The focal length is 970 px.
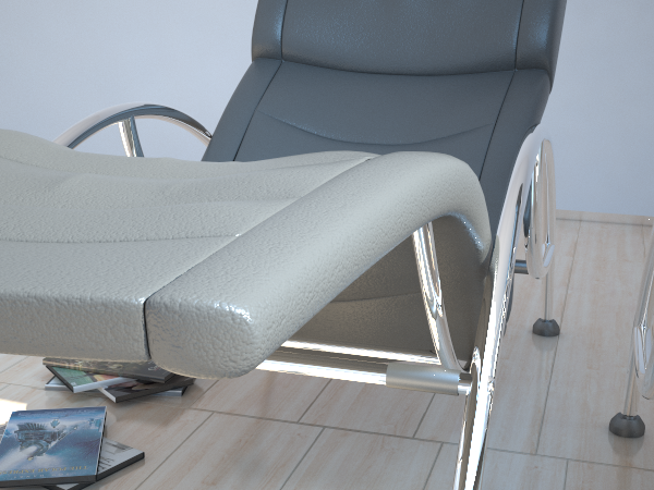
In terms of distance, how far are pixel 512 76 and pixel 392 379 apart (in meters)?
1.30

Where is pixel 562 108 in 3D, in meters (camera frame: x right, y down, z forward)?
(0.98, -0.57, 3.98)

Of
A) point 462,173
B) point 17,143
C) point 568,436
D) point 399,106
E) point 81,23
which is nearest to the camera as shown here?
point 462,173

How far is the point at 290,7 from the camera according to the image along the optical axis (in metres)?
2.34

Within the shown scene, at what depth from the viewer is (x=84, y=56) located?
4.54 m

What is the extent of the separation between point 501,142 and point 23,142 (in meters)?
1.08

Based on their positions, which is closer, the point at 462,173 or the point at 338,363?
the point at 462,173

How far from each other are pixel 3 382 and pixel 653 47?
281cm

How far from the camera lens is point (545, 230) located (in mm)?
2302

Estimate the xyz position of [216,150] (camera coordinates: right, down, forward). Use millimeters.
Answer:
(-234, -199, 2057)

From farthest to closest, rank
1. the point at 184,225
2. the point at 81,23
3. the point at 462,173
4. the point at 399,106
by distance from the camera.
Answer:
1. the point at 81,23
2. the point at 399,106
3. the point at 462,173
4. the point at 184,225

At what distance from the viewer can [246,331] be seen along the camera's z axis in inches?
22.4

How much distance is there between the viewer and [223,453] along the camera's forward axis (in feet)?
6.24

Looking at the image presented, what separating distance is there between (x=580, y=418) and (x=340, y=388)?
0.54 m

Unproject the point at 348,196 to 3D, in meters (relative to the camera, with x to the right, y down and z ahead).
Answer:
(0.02, -0.04, 0.78)

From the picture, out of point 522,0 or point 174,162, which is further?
point 522,0

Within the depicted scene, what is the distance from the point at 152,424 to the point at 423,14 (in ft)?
3.66

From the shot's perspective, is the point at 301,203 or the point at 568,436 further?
the point at 568,436

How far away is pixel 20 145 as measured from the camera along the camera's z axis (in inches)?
44.4

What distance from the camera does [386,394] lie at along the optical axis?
2.20 meters

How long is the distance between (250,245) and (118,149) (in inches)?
161

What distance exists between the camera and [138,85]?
450 cm

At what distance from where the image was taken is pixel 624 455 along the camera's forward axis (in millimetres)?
1909
